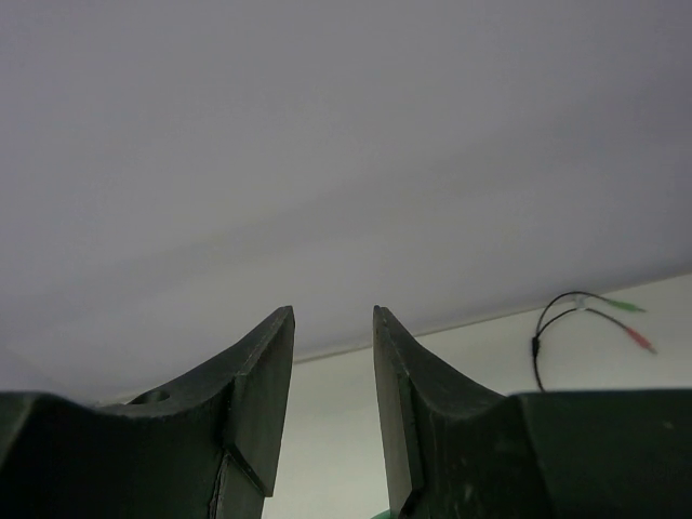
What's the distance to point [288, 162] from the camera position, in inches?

19.9

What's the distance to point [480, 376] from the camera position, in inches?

23.3

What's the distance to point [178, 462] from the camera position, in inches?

2.2

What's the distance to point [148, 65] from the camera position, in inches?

17.1

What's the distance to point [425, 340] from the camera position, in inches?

26.5

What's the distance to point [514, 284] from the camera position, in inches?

24.4

